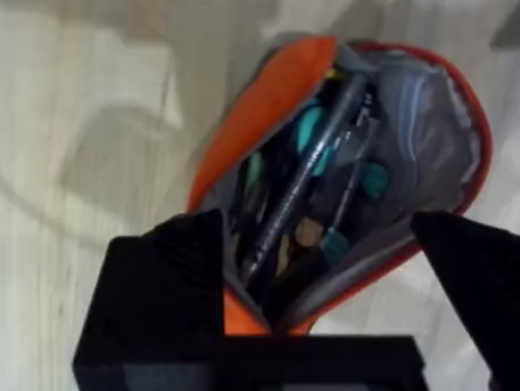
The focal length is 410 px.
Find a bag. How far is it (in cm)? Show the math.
Location: (415, 157)
Edges: (254, 80), (391, 269)
Apparent span = √((391 − 254)² + (269 − 80)²) = 233 px
Real span ≈ 12.9 cm
Distance from the camera = focal length × real span ÷ apparent span = 410 × 12.9 ÷ 233 = 22.7 cm
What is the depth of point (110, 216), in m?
0.287
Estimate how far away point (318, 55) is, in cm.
21.2
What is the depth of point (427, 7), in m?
0.273
